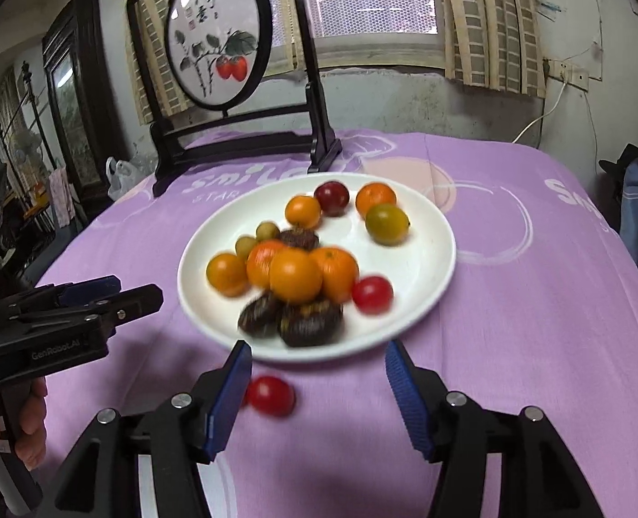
For the red cherry tomato located at (270, 396) and the green citrus located at (387, 223), whose distance to the camera is larger? Reply in plain English. Answer: It's the green citrus.
is the purple tablecloth located at (529, 341) nearer to camera compared to the white plate located at (433, 269)
Write 1 for yes and 0 for no. Answer: 1
Find the difference in distance from the camera, the round painted screen located at (213, 46) versus the orange located at (295, 276). Use millimetres. Reply in plain English. Answer: Looks like 158 millimetres.
Distance from camera to the spot at pixel (113, 267): does it exceed 680 millimetres? Write 1 for yes and 0 for no. Answer: 0
Estimate how far from the lens the dark red plum located at (332, 198) is. Use millimetres. Reply in plain English. Answer: I'd estimate 301 millimetres.
whats closer to the camera the spot at pixel (265, 371) or the spot at pixel (291, 353)
Reply in plain English. Answer: The spot at pixel (291, 353) is closer to the camera.
